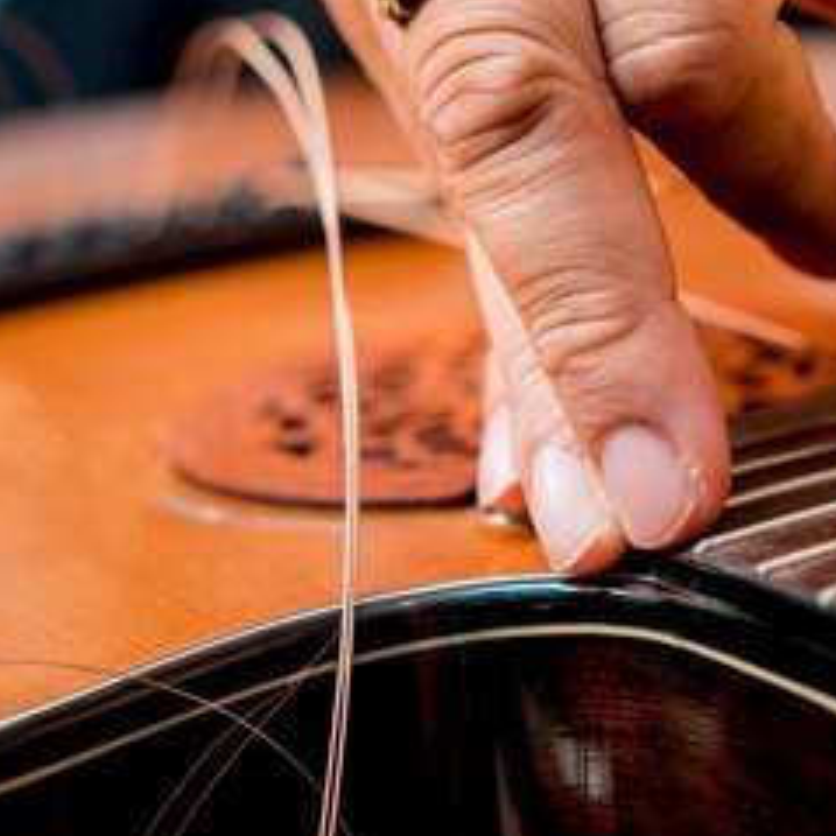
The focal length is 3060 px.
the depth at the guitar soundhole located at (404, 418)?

42 cm

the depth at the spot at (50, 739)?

33 cm

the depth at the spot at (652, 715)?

34 cm

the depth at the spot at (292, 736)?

35 cm

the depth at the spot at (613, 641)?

34 cm

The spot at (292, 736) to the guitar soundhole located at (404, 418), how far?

8 cm

